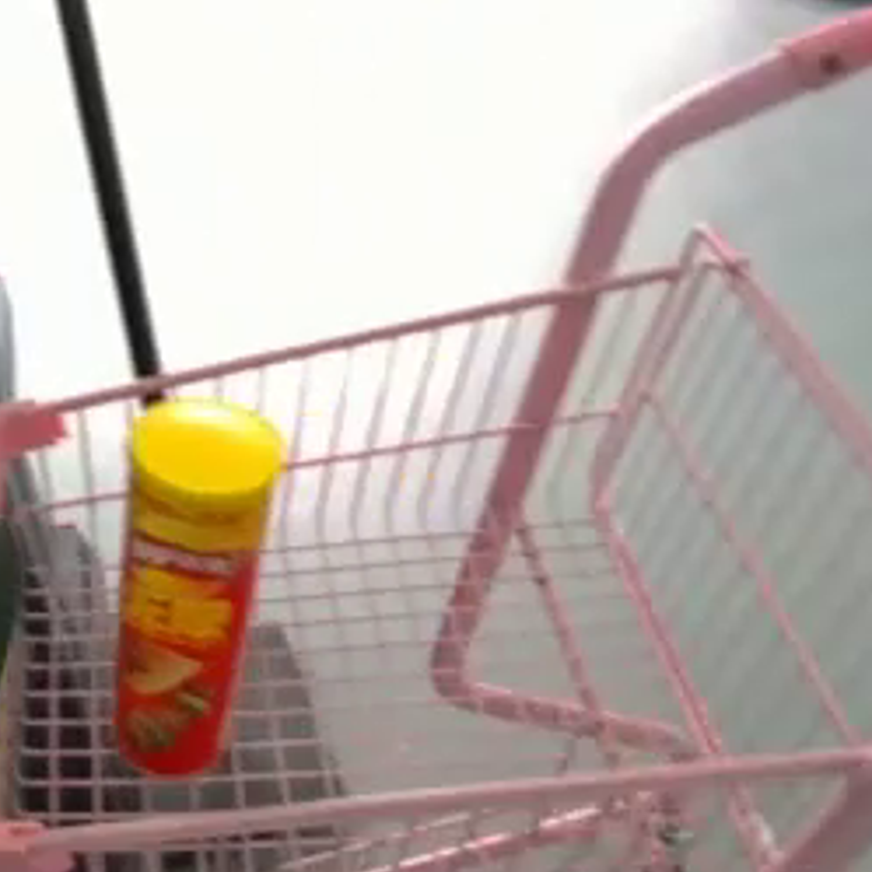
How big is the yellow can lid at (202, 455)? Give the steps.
Actual span ≈ 6.5 cm
Opposite edges: (131, 455), (281, 455)
Span in pixels = 281 - 131 = 150 px
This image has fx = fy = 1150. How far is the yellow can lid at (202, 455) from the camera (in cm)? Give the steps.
Distance = focal length * actual span / span in pixels = 1150 * 6.5 / 150 = 49.8 cm
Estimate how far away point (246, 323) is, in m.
2.144
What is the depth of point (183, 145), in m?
2.541
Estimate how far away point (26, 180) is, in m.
2.326
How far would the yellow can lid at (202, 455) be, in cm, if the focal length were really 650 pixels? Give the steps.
Distance = focal length * actual span / span in pixels = 650 * 6.5 / 150 = 28.2 cm
